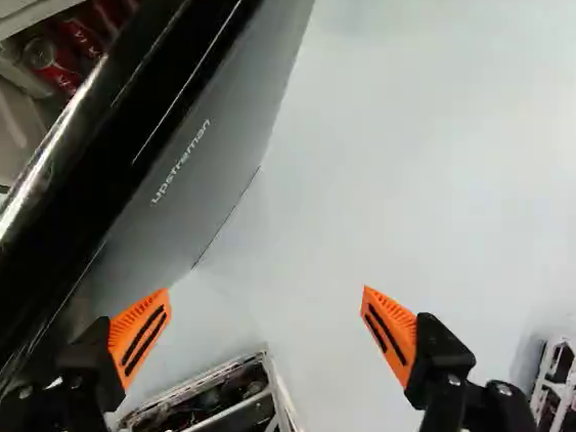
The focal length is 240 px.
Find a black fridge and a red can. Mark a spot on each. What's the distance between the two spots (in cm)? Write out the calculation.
Black fridge: pixel (151, 154), depth ≈ 13.9 cm
Red can: pixel (52, 61), depth ≈ 37.6 cm
Difference in the image plane ≈ 35.8 cm
Depth difference = 37.6 - 13.9 = 23.7 cm
Distance = √(difference in the image plane² + depth difference²) = √(35.8² + 23.7²) = 42.9 cm
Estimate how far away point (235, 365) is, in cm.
86.0
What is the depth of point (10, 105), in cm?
39.7
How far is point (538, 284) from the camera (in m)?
1.056
